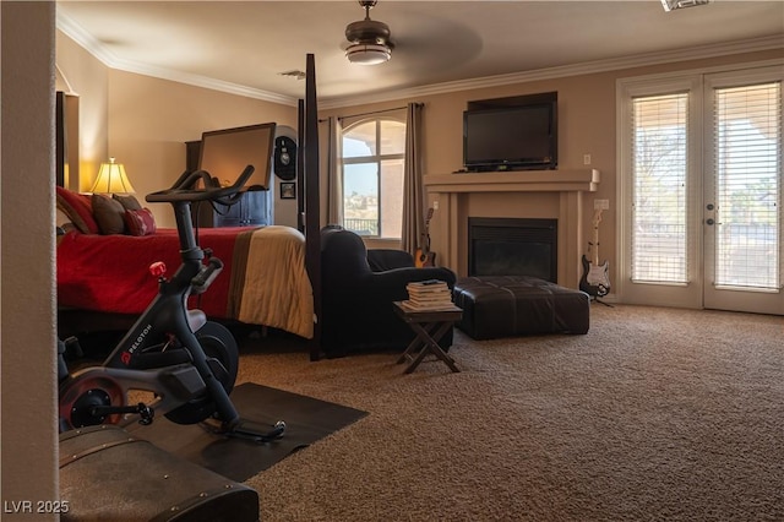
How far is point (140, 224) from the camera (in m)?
3.775
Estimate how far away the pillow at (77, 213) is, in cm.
356.4
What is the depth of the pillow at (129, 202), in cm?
403.9
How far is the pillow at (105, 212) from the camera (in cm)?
364.6
